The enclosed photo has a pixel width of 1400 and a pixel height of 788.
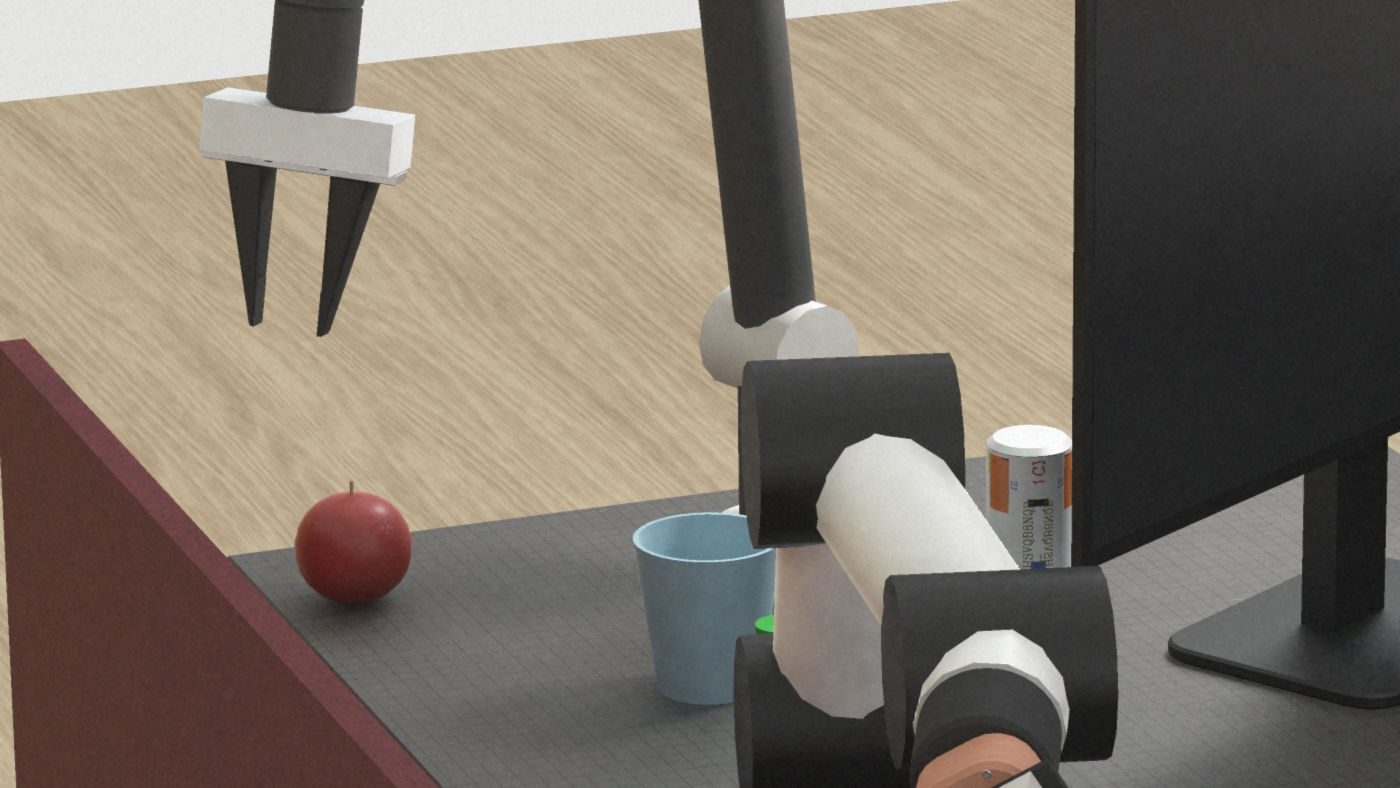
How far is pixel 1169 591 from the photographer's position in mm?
4049

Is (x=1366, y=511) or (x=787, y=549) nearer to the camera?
(x=787, y=549)

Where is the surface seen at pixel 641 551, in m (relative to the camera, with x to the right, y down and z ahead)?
(-0.035, 0.095, 3.847)

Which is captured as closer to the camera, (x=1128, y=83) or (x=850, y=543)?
(x=850, y=543)

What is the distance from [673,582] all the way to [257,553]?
40.7 centimetres

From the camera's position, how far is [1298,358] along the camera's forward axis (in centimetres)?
383.6

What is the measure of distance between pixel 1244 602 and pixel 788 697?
56.2 cm

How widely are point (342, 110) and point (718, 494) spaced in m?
0.588

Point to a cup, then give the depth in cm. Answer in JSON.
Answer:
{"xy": [701, 600], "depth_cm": 383.5}

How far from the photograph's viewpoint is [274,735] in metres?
3.523

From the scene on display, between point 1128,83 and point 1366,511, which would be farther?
point 1366,511

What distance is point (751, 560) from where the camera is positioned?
3.832 metres

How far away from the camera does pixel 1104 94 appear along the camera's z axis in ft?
11.900

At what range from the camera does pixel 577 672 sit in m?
3.922

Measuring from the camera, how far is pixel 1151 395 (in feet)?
12.211

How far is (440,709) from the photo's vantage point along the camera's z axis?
3863 mm

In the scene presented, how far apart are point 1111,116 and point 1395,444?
3.410 meters

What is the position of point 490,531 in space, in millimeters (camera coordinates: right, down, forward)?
(-137, 90, 4174)
